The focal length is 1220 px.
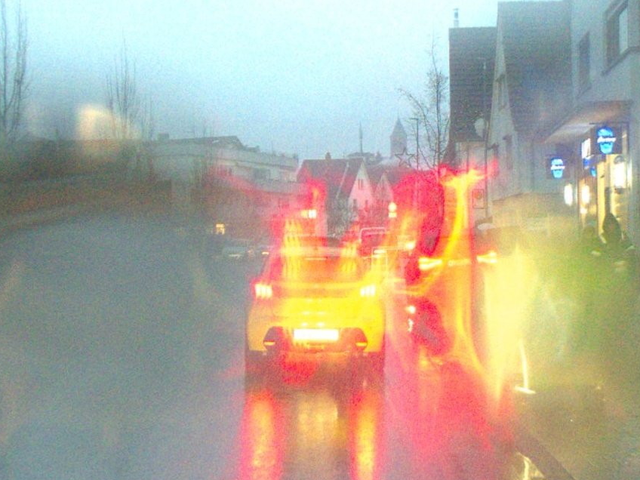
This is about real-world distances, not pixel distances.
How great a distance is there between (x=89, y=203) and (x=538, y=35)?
29458 mm

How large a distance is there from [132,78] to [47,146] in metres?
28.4

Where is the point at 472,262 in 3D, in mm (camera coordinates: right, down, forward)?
(3205, 447, 25427)

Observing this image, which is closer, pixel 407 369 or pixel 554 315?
pixel 554 315

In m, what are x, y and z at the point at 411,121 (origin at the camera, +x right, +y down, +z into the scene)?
(2.34, -2.86, 30.84)

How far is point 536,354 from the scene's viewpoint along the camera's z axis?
1067cm

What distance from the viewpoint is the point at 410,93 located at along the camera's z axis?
3091 centimetres

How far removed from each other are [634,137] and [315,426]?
11629 millimetres

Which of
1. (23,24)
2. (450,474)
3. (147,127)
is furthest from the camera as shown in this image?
(147,127)

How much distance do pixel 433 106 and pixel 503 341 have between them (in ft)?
66.0

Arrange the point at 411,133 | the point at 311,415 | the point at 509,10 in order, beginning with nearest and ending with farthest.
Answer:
the point at 311,415, the point at 411,133, the point at 509,10

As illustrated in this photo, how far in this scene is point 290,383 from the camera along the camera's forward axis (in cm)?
1402

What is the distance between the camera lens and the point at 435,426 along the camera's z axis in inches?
403

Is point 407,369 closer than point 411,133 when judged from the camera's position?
Yes

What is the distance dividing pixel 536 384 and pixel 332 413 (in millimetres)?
3889

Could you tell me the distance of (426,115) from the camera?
3088 cm

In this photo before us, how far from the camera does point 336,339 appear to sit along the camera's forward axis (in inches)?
553

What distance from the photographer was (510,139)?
45768 millimetres

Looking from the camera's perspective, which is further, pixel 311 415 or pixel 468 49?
pixel 468 49

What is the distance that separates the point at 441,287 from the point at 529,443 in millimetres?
16186

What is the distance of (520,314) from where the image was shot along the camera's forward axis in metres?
10.7

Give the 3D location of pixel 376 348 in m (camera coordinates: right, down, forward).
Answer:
(0.66, 1.20, 14.17)

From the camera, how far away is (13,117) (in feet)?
81.5
